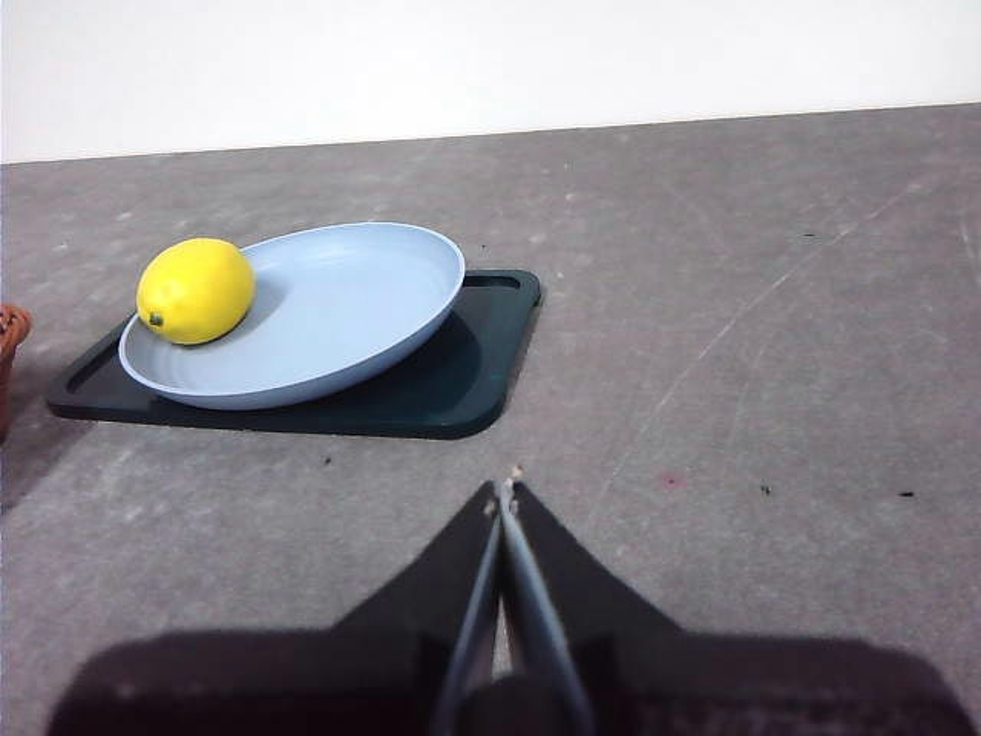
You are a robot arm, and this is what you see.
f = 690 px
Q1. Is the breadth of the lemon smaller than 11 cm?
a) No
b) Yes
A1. b) Yes

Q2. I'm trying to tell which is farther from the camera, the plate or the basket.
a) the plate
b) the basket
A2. a) the plate

